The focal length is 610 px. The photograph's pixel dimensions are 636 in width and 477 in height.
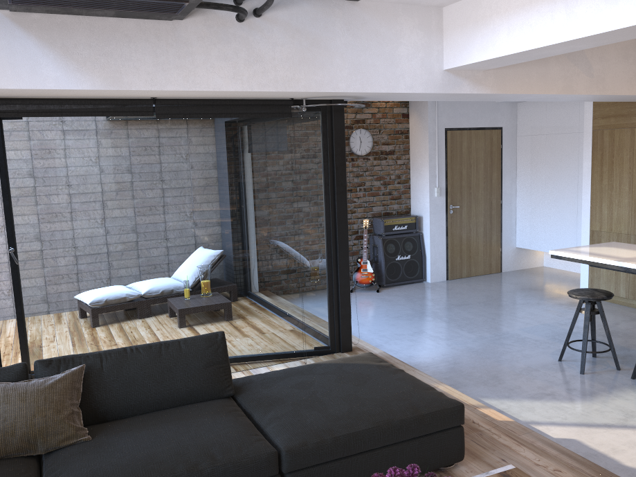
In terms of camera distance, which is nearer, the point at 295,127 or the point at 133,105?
the point at 133,105

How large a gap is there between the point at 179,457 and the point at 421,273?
6.32 m

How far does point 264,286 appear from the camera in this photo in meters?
4.95

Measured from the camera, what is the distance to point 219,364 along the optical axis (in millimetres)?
3304

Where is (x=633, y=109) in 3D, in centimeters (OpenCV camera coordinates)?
(338, -138, 653)

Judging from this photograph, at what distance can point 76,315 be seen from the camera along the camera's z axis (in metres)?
4.79

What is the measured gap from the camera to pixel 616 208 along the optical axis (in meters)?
6.83

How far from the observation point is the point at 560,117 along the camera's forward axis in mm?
8137

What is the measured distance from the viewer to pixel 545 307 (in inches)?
275

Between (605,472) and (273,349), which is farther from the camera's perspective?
(273,349)

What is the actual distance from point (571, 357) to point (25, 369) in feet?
14.2

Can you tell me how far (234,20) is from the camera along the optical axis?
12.8 feet

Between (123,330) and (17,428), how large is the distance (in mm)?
2162

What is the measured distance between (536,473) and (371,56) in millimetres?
2863

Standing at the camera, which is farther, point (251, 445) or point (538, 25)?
point (538, 25)

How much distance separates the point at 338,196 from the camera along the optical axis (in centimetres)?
489

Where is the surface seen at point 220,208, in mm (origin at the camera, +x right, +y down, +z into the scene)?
(-763, -238, 4825)

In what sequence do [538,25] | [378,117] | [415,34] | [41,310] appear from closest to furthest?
[538,25], [415,34], [41,310], [378,117]

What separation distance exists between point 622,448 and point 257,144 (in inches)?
129

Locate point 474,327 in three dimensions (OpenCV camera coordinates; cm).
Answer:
(163, 92, 633)

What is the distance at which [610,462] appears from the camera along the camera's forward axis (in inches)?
138

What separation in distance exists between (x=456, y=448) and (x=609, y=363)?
2.64 m

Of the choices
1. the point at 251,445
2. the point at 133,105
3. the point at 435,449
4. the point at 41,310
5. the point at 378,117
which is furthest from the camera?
the point at 378,117
